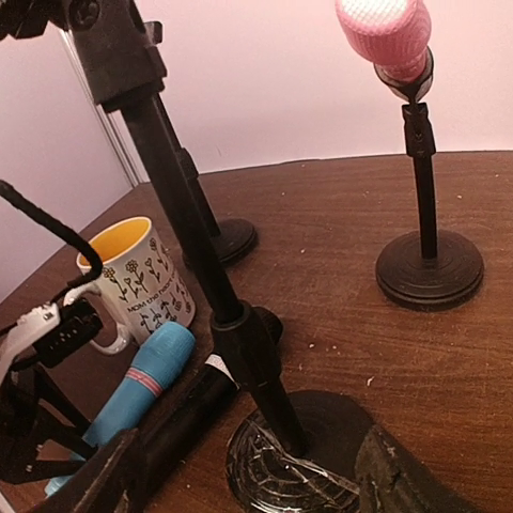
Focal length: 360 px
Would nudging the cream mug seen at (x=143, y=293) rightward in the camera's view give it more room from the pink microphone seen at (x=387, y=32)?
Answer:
no
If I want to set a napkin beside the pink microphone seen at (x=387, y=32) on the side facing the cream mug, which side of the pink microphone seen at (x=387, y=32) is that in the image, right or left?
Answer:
left
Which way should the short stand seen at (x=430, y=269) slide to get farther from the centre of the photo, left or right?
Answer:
right
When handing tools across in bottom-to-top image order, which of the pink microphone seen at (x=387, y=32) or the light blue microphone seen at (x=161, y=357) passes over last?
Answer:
the pink microphone
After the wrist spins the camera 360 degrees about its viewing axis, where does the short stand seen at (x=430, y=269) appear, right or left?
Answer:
right
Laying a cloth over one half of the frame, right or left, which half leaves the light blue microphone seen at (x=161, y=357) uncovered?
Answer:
right
